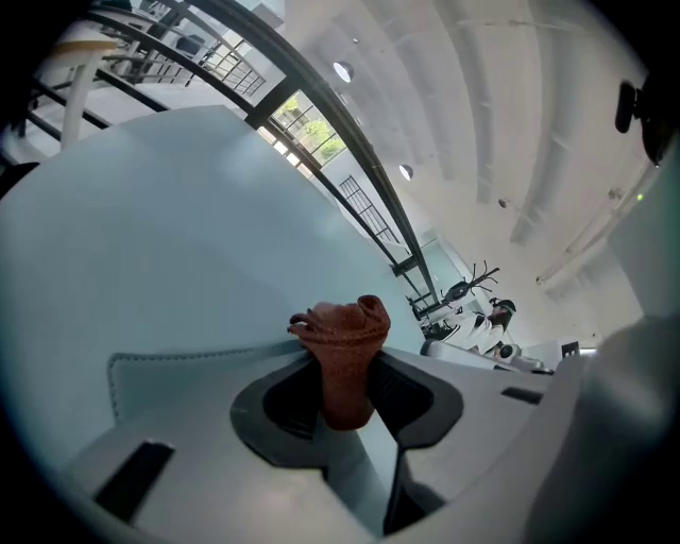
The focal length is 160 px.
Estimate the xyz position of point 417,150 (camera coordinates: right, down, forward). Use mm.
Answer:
(2428, -3920, 4245)

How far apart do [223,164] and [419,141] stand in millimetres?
5906

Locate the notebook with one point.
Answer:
[181,367]

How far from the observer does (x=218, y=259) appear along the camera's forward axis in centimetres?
10.7

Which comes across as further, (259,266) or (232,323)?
(259,266)

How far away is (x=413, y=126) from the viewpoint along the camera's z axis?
354.0 cm

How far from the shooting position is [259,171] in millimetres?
242

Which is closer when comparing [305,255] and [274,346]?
[274,346]

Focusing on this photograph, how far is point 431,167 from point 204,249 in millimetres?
6273

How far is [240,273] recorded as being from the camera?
120 mm

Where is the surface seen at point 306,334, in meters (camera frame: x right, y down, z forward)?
(-0.020, 0.035, 0.083)

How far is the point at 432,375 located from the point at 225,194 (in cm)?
23.1

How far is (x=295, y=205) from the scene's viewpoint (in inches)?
11.63

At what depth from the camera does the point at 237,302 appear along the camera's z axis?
10.5 cm

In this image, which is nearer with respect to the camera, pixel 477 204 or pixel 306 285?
pixel 306 285

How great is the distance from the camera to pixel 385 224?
541.7 centimetres

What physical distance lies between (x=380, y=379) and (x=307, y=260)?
0.581ft

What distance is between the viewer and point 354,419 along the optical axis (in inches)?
3.31
